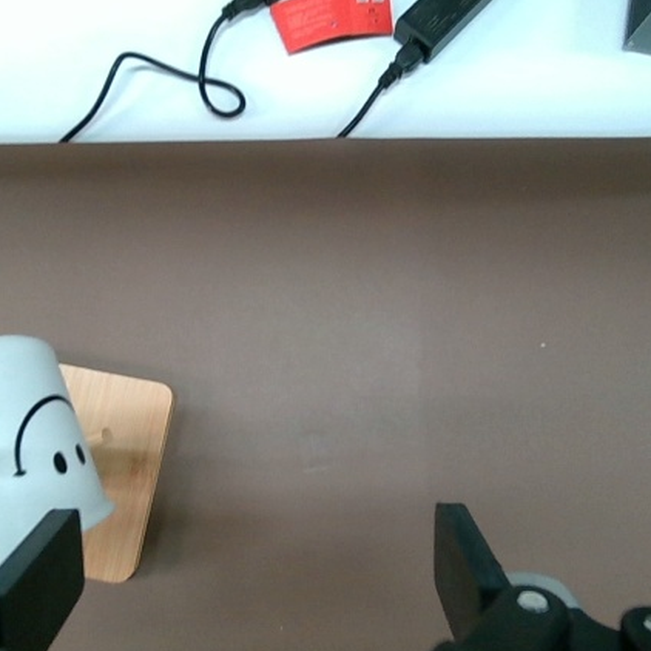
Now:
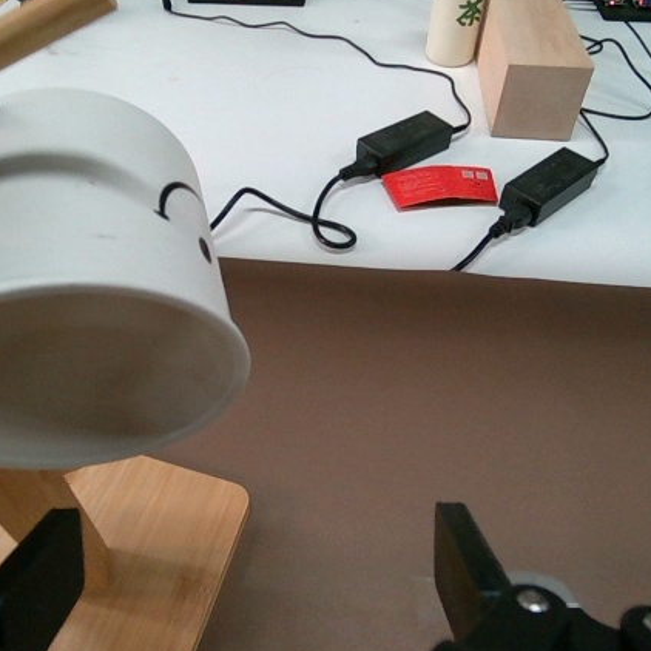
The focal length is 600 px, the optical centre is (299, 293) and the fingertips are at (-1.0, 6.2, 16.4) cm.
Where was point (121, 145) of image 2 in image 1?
out of view
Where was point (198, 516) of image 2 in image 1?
[135, 411]
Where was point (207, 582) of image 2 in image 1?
[151, 460]
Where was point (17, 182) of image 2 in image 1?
out of view
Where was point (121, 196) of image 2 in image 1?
out of view
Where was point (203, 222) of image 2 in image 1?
[55, 424]
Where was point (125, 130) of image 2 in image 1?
out of view
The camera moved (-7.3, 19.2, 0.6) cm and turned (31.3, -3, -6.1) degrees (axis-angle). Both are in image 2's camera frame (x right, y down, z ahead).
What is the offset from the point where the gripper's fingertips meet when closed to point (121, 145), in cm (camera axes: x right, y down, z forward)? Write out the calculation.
In image 1: out of view, so can't triangulate
Depth by eye ≈ 17.3 cm
Right of the camera = (x − centre x) × depth ÷ focal length = (121 − 299) × 17.3 ÷ 600 = -5.1 cm
Down from the camera = (y − centre y) × depth ÷ focal length = (145 − 293) × 17.3 ÷ 600 = -4.3 cm
From the fingertips = (right, down, depth) − fingertips = (-5.1, -4.3, 17.3) − (-1.0, 6.2, 16.4) = (-4.1, -10.5, 0.9) cm
Between the fingers? no
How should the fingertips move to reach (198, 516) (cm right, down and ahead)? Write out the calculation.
In image 1: (135, 411)
Lens distortion: small
Without the rotation = (135, 411) rotated by (-31.3, 3, 6.1) degrees = (87, 808)
Parallax in y = 808 − 516 = 292 px
Pixels from centre = 808 − 293 = 515 px
Depth = (focal length × move down − pixels from centre × move ahead) ÷ parallax = (600 × 19.2 − 515 × 0.6) ÷ 292 = (11520 − 309) ÷ 292 = 11211 ÷ 292 = 38.4 cm
Right of the camera = (x − centre x) × depth ÷ focal length = (198 − 299) × 38.4 ÷ 600 = -6.5 cm
Down from the camera = (y − centre y) × depth ÷ focal length = (516 − 293) × 38.4 ÷ 600 = 14.3 cm
From the fingertips = (right, down, depth) − fingertips = (-6.5, 14.3, 38.4) − (-1.0, 6.2, 16.4) = (-5.5, 8.1, 22.0) cm
Between the fingers? no
